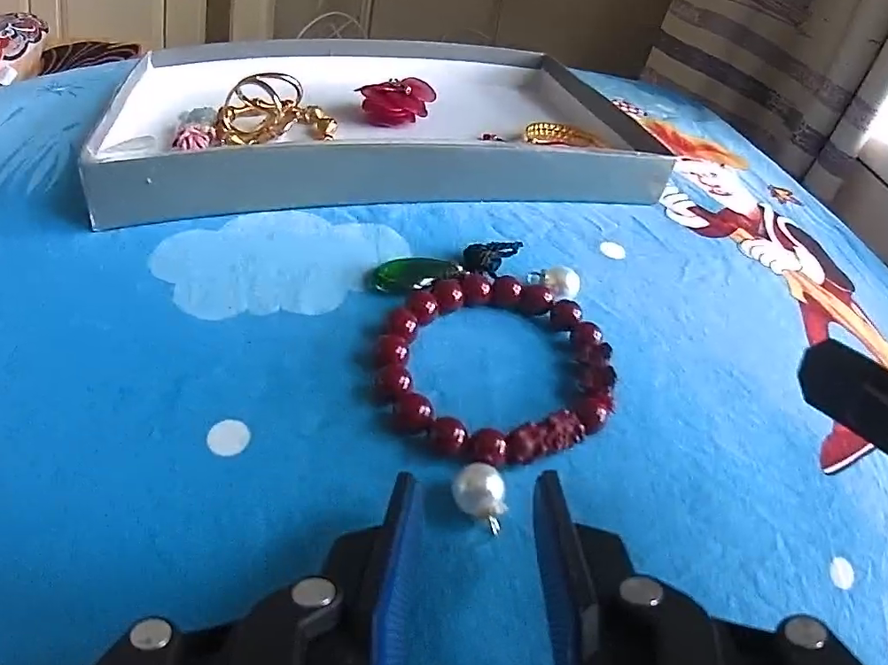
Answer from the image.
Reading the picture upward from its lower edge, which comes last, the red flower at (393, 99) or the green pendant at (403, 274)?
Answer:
the red flower
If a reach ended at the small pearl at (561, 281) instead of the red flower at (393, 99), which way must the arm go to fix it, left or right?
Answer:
left
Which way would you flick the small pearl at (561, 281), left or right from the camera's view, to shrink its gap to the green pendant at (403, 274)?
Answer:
left
